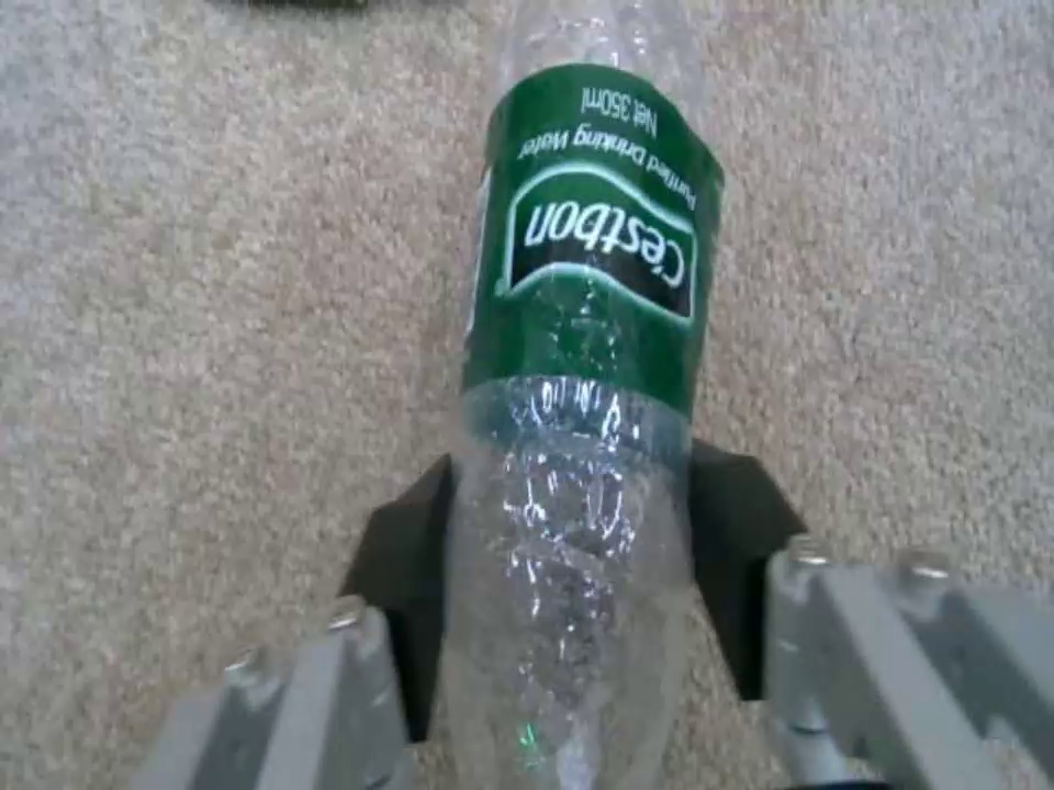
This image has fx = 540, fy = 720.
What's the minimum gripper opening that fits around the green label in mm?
48 millimetres.
